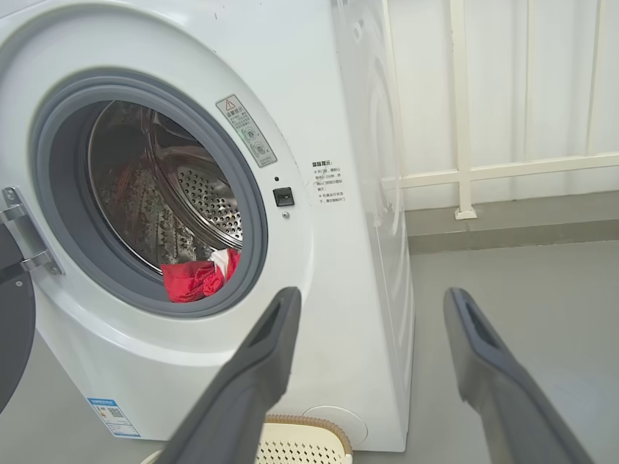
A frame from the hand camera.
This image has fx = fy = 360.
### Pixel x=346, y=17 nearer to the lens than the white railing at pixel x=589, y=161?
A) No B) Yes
B

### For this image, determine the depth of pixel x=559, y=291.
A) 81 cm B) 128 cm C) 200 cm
A

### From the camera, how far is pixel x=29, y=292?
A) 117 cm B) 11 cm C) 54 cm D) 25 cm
C

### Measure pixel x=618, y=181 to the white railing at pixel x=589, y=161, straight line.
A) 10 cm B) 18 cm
B

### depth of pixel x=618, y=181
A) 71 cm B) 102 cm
B

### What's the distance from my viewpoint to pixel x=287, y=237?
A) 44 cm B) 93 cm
A

